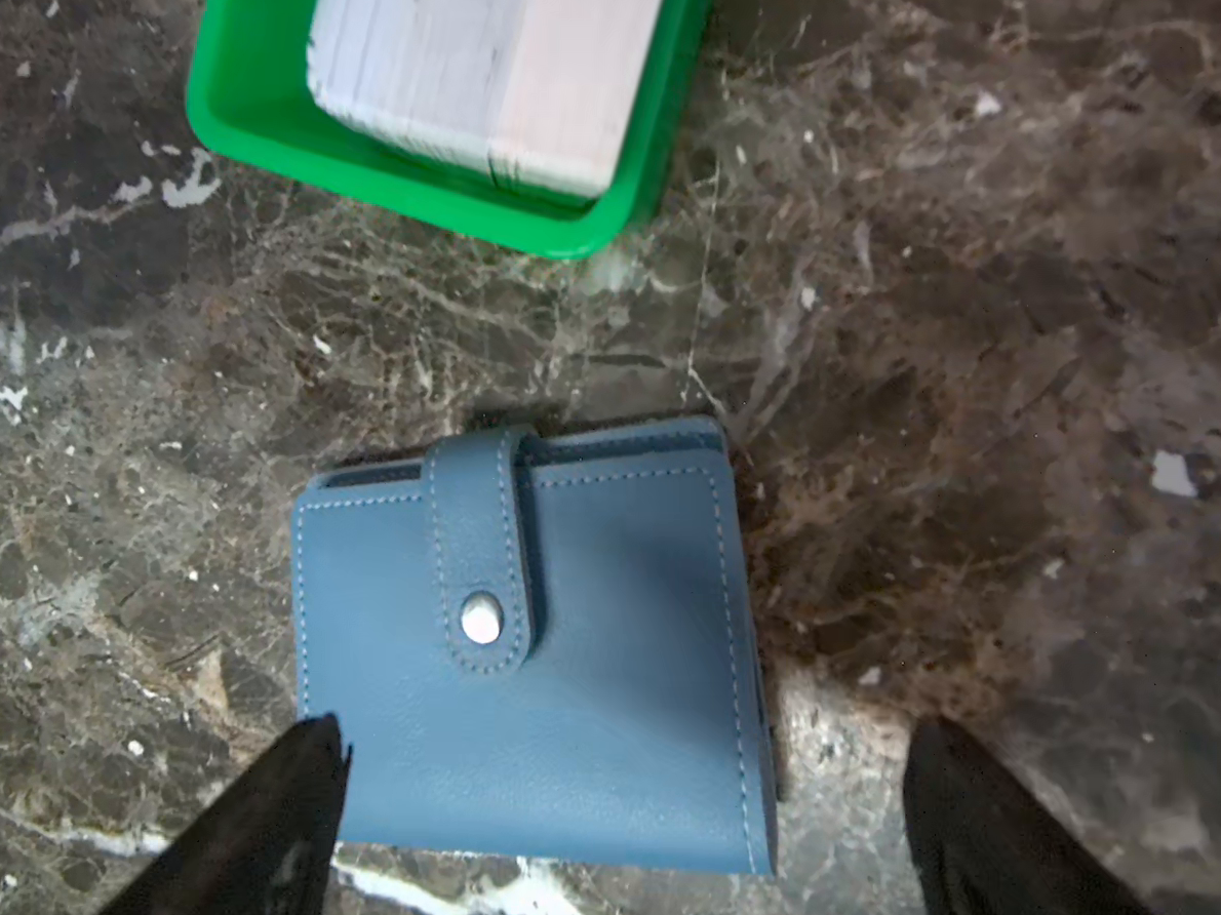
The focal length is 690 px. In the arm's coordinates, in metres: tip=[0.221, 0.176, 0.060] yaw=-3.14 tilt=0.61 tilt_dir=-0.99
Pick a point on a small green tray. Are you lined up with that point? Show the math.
Small green tray: pixel (260, 119)
Where the gripper would land if lowered straight down: (683, 657)
Offset right in the picture ≈ -0.083 m
Offset up in the picture ≈ 0.097 m
Picture right, in the arm's axes = (cos(yaw), sin(yaw)) = (cos(-3.14), sin(-3.14)) = (-1.000, -0.002)
Picture up, in the arm's axes = (-sin(yaw), cos(yaw)) = (0.002, -1.000)
Move = offset right × picture right + offset up × picture up = -0.083 × (-1.000, -0.002) + 0.097 × (0.002, -1.000) = (0.083, -0.097) m
New position = tip + move = (0.221, 0.176) + (0.083, -0.097) = (0.304, 0.079) m
Length of the move = √(0.083² + (-0.097)²) = 0.128 m
Lined up (within 0.02 m)? 0.128 ≥ 0.02, so no
